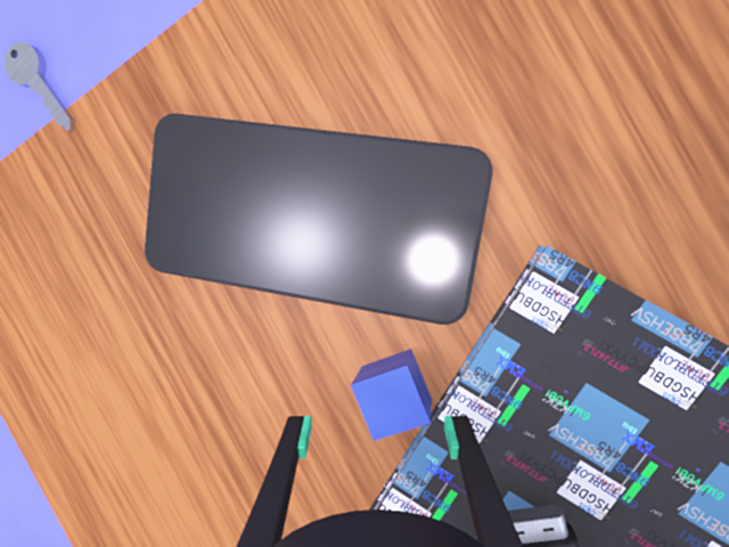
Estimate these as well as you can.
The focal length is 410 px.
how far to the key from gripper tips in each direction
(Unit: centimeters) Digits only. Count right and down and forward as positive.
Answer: -16.1, -11.9, +8.9
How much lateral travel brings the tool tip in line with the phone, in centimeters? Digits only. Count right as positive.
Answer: -2.4
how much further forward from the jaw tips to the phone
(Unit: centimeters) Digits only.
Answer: 4.5
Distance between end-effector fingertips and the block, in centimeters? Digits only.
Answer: 1.1
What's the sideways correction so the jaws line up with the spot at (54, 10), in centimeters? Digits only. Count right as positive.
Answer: -15.1
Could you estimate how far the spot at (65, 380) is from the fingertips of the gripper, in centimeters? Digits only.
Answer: 16.6
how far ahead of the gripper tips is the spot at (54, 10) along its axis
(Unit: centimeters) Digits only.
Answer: 10.0
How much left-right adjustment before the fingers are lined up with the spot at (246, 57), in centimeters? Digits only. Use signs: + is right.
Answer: -5.7
